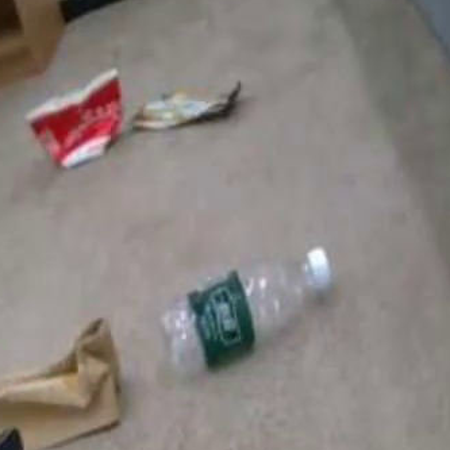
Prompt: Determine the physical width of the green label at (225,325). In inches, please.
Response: 2.1 in.

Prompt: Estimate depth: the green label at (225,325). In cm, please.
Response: 63.5 cm.

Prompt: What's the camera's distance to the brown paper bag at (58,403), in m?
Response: 0.632 m.

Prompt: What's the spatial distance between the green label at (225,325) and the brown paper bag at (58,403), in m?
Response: 0.168 m.

